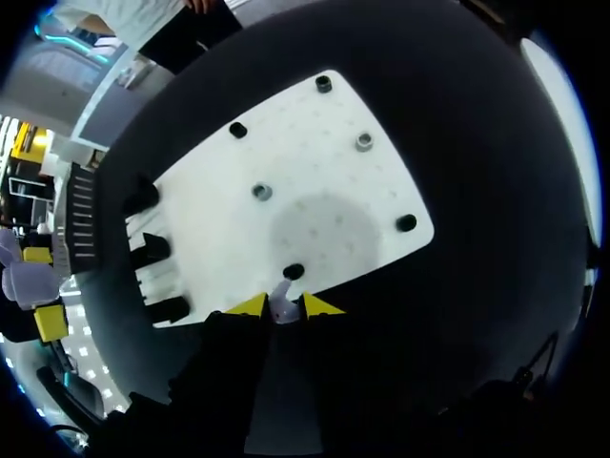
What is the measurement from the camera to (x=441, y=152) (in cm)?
11.5

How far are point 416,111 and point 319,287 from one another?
15.5cm

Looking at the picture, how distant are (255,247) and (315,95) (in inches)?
5.02

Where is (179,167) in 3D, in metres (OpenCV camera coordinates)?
(-0.114, -0.056, 0.174)

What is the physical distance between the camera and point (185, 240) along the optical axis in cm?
16.6

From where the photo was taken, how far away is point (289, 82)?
0.500 feet

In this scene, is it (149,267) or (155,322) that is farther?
(149,267)

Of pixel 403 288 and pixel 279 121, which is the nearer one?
pixel 403 288

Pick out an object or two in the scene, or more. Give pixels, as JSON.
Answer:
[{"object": "earbud", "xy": [282, 307]}]

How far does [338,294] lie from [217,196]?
12.0 centimetres

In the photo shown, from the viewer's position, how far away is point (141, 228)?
18.9 cm

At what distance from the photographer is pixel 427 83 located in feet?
0.382

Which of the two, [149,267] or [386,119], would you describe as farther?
[149,267]

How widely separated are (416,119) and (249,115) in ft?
0.453

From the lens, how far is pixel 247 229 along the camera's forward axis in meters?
0.148

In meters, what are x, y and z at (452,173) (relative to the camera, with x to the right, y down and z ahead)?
(0.118, -0.037, 0.112)

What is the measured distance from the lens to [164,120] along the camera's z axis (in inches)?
7.98

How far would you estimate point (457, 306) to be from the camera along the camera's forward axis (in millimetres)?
104
